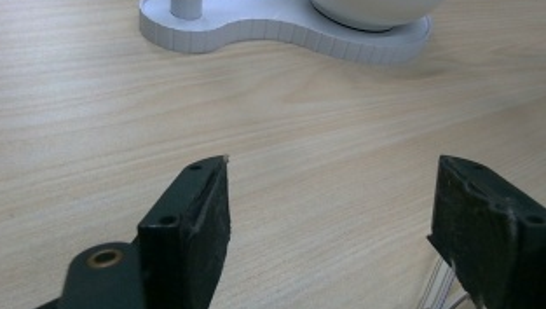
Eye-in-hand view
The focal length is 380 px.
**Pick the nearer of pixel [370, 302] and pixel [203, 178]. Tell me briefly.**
Pixel [203, 178], I think.

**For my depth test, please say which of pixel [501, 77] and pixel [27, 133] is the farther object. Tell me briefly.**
Looks like pixel [501, 77].

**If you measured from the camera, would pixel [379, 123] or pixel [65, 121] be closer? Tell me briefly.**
Going with pixel [65, 121].

